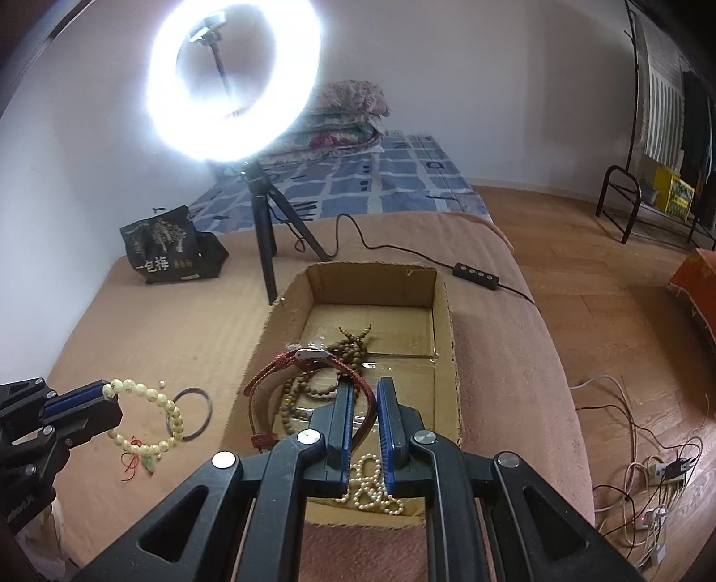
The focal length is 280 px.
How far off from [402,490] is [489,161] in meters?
1.742

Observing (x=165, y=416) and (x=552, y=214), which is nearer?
(x=165, y=416)

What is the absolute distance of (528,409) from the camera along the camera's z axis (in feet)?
0.769

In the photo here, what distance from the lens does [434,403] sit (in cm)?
25.0

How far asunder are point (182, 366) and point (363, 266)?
280 mm

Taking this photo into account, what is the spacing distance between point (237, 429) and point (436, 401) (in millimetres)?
183

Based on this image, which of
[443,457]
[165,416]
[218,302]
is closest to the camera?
[443,457]

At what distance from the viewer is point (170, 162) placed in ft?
2.410

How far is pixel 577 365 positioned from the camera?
57.6 centimetres

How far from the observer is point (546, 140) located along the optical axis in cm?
113.0

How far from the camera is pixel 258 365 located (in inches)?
9.53

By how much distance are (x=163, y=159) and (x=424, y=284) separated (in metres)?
1.018

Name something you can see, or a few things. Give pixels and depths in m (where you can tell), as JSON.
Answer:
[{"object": "pale green-white beaded bracelet", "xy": [148, 419]}, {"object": "thin dark ring-shaped bangle", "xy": [202, 412]}, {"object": "cream pearl-bead strand", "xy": [371, 485]}, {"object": "black printed bag", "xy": [169, 249], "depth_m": 0.421}, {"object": "silver buckle", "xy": [312, 353], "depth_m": 0.120}, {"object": "black tripod", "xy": [268, 224], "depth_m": 0.358}]

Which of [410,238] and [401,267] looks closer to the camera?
[401,267]

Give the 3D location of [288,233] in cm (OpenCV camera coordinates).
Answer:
(-14.6, -15.6, 52.9)

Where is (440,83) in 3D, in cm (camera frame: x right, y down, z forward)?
(42.2, -120.3, 103.5)

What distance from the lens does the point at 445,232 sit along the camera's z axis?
467 mm

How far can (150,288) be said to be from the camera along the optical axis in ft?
1.536
